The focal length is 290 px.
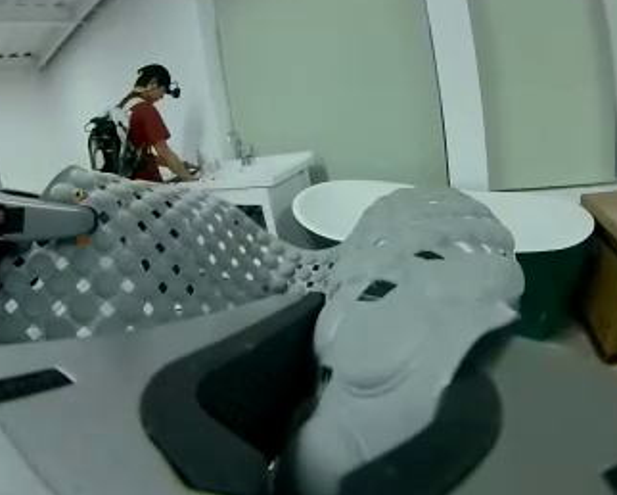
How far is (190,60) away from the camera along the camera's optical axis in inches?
71.85

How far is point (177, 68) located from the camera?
1.925 m

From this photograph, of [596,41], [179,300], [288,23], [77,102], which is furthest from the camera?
[77,102]

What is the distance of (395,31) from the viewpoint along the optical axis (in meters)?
1.254

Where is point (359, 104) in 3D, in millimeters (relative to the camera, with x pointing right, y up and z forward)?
(304, 854, 1576)

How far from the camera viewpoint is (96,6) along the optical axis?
2109 mm

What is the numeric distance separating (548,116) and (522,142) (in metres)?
0.213

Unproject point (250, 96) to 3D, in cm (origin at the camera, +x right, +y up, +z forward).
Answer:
(-45.8, 107.8, 191.1)

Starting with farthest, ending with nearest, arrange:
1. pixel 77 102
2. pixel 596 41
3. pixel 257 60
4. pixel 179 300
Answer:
1. pixel 77 102
2. pixel 257 60
3. pixel 596 41
4. pixel 179 300

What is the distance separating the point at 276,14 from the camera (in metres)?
1.502

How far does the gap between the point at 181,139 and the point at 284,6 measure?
54.32 inches

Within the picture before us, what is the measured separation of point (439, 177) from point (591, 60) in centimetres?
109.5

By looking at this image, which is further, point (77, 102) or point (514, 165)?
point (77, 102)

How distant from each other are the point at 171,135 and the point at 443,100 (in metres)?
2.184

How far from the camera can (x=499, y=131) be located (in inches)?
51.12

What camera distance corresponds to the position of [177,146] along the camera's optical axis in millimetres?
2300

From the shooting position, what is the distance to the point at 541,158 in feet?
4.126

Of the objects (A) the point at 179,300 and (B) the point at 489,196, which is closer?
(A) the point at 179,300

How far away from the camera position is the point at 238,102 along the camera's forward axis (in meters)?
1.981

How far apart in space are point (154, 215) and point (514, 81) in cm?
170.7

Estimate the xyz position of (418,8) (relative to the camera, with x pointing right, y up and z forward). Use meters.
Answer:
(0.597, 1.264, 1.129)

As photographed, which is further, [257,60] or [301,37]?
[257,60]

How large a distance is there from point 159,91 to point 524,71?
2.233 m
